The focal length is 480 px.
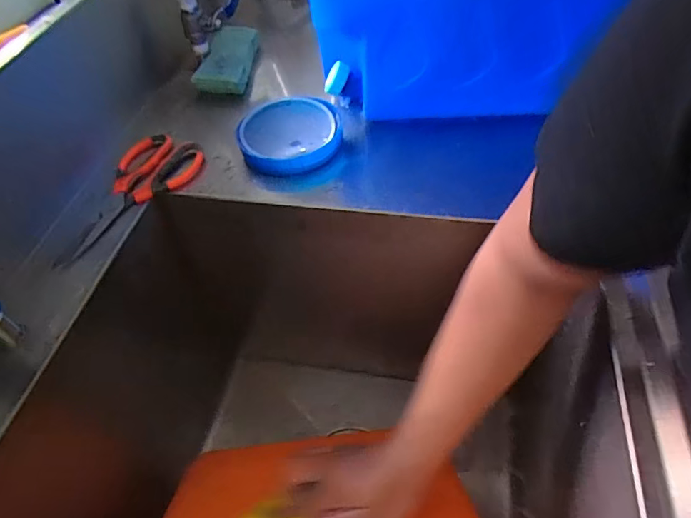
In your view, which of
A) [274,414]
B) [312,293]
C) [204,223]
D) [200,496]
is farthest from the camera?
[274,414]

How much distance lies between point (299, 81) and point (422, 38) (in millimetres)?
574

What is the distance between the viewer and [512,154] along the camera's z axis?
0.522 m

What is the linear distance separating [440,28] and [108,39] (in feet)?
1.291

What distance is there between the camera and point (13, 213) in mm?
455

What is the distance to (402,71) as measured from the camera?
513 millimetres

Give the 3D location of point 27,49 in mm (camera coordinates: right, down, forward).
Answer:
(-302, -199, 450)

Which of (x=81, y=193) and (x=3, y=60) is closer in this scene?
(x=3, y=60)

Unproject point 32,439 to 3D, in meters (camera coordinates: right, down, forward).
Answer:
(-0.379, 0.219, 0.574)

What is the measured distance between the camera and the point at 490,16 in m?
0.475

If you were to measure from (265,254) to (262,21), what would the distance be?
49.8cm

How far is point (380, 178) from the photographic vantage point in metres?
0.533

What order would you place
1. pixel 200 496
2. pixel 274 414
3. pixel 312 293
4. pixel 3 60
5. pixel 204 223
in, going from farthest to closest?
pixel 274 414, pixel 312 293, pixel 204 223, pixel 200 496, pixel 3 60

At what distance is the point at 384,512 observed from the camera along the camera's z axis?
39.9cm

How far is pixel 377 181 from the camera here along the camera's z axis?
53.3 cm

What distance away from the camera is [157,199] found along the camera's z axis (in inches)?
20.48

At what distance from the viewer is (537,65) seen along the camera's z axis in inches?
20.44

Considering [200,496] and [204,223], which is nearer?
[200,496]

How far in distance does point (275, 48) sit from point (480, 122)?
53.0 centimetres

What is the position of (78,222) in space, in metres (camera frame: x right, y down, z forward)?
(-0.279, -0.038, 0.496)

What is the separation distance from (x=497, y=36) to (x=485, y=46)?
1.5 cm

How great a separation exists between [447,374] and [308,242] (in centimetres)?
24.1

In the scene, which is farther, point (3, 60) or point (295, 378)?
point (295, 378)
